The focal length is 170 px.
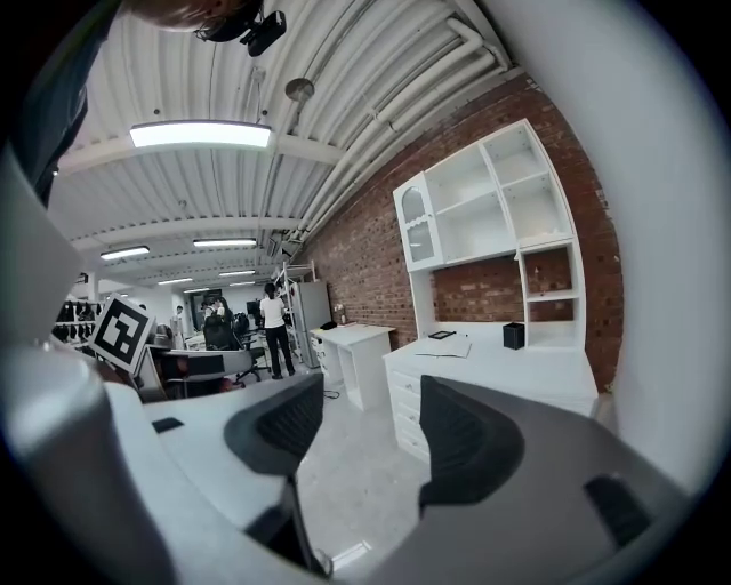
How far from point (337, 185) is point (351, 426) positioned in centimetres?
266.2

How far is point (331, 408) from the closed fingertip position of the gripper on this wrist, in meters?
1.96

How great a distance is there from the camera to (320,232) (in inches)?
126.92

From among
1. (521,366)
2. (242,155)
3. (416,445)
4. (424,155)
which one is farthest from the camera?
(242,155)

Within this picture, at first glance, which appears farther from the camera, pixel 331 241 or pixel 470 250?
pixel 331 241

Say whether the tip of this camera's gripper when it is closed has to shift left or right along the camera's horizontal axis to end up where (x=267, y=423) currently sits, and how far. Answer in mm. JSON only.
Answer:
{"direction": "left", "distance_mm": 31}

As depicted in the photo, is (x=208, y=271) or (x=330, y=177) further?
(x=208, y=271)

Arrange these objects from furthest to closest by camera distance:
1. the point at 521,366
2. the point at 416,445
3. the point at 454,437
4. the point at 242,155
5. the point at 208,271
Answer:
the point at 208,271 > the point at 242,155 > the point at 416,445 > the point at 521,366 > the point at 454,437

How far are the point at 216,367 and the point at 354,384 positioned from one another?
5.623 ft

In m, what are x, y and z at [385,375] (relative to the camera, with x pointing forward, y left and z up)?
(1.737, -0.179, -0.864)

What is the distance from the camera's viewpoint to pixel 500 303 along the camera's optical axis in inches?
39.78

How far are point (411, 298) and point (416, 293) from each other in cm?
40.6

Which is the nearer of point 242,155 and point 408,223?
point 408,223

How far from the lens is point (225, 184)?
180.3 cm

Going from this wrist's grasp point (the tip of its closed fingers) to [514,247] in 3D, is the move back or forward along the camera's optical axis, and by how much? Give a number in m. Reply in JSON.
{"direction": "forward", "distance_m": 0.580}

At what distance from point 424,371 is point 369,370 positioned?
951 millimetres

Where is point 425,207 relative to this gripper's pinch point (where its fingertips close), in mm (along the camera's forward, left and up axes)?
(932, -379, 620)

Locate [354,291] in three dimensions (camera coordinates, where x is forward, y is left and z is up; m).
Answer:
(2.451, 0.198, 0.028)

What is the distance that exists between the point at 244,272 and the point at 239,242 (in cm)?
183.9

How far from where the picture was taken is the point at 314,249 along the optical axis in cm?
355.8

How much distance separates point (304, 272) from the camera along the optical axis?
3.74m

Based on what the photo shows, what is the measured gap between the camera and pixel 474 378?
59.8cm

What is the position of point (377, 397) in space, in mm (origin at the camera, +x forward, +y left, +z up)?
(1654, -92, -1076)

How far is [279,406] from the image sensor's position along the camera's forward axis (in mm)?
58

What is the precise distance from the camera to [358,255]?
2289 millimetres

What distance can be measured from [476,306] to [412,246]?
648mm

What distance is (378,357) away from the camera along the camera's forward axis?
67.00 inches
